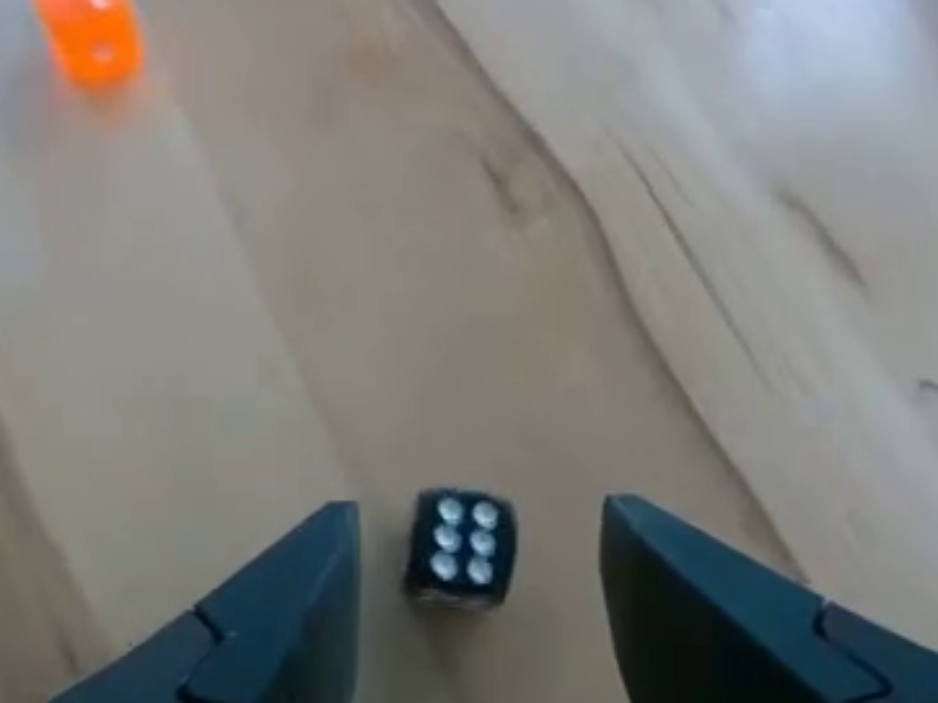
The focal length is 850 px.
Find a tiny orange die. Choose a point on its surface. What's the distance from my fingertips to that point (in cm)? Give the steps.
Where the fingertips would meet: pixel (500, 548), depth ≈ 10.9 cm
Tiny orange die: pixel (86, 16), depth ≈ 14.0 cm
Forward = object depth - fingertip depth = 14.0 - 10.9 = 3.1 cm
Right of the fingertips ≈ -6.6 cm
Down from the fingertips ≈ -8.3 cm
Straight-line distance = √(forward² + right² + down²) = √(3.1² + (-6.6)² + (-8.3)²) = 11.0 cm
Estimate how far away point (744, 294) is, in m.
0.142
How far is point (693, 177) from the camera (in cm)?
15.0
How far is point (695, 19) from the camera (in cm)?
16.3
